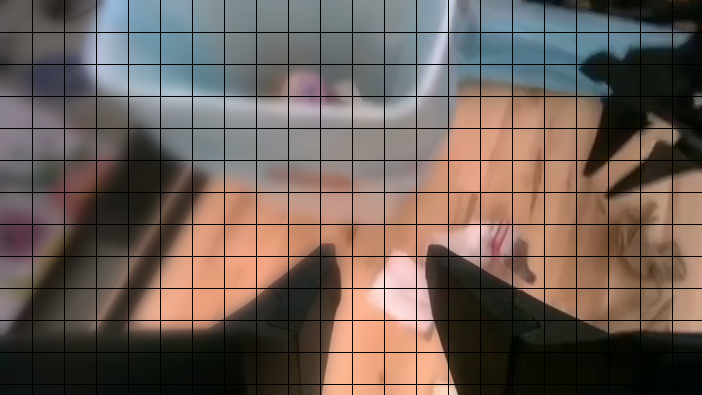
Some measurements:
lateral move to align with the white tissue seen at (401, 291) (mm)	right by 46
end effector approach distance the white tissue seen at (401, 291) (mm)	271
